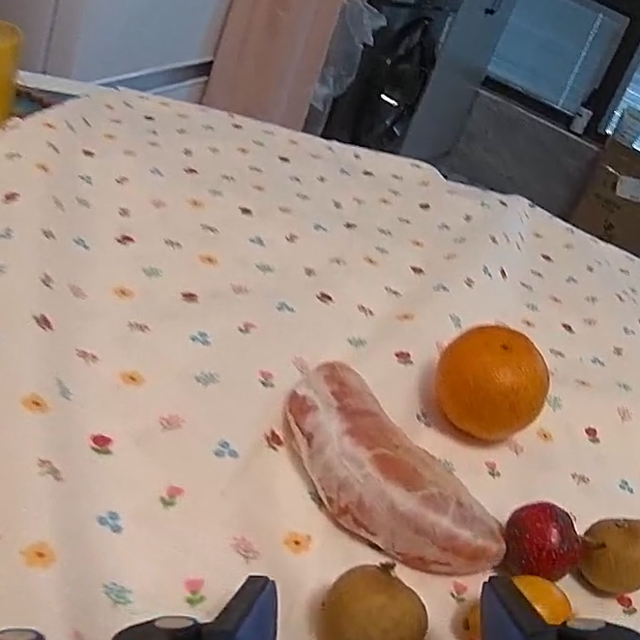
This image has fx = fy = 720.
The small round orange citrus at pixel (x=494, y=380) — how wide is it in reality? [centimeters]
I'd estimate 4.2 centimeters.
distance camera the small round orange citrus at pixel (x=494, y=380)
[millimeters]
The small round orange citrus at pixel (x=494, y=380) sits about 249 millimeters away.
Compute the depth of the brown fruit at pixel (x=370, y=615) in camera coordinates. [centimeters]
It's about 16.8 centimeters away.
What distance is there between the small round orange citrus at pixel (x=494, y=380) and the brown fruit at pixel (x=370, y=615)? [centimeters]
That's roughly 11.0 centimeters.
